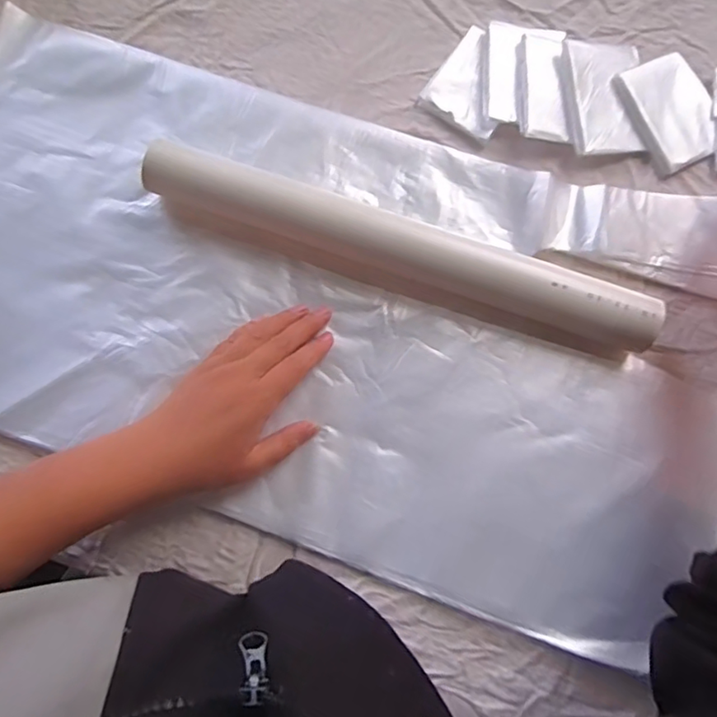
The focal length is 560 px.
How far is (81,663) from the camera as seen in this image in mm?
236

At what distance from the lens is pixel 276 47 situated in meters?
0.430

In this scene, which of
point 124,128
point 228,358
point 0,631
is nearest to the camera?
point 0,631

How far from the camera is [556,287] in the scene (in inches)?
14.52

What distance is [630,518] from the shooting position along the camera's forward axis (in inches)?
14.78

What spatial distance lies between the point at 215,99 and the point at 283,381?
227mm

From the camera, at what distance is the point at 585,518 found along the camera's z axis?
374mm

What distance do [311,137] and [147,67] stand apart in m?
0.143

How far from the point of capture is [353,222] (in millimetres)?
387

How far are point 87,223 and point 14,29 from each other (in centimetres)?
16.8

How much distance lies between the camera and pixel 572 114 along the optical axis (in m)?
0.408

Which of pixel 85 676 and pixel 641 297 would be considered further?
pixel 641 297

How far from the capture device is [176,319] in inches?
15.47

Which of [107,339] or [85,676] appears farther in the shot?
[107,339]

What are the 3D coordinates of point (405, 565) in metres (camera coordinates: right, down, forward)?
(0.030, 0.136, 0.377)

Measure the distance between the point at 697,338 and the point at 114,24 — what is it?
1.667 feet

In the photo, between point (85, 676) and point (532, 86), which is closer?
point (85, 676)

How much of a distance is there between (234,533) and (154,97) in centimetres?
33.0

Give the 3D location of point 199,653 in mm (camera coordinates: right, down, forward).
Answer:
(-75, 138, 264)

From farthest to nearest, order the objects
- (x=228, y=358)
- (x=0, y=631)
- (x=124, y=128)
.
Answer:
(x=124, y=128), (x=228, y=358), (x=0, y=631)

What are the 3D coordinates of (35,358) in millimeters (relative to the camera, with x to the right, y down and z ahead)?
(-228, -1, 382)

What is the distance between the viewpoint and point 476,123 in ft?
1.369

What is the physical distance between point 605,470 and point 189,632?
0.273m
